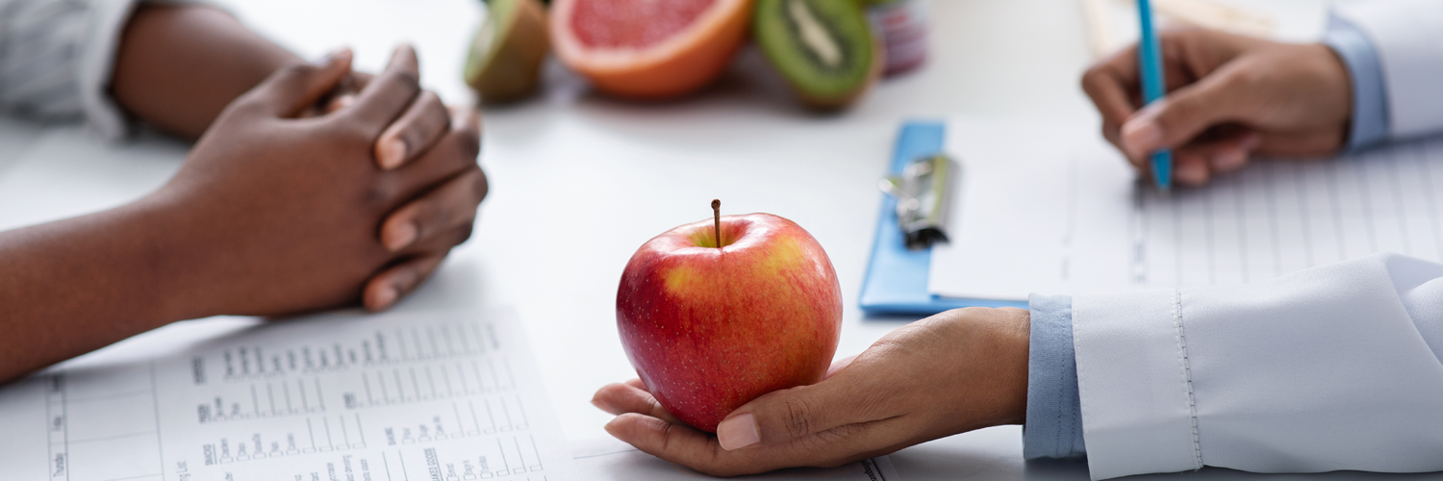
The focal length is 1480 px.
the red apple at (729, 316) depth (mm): 513
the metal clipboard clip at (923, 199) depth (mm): 739
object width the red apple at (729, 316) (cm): 7.9
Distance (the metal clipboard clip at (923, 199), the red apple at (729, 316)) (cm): 25.1
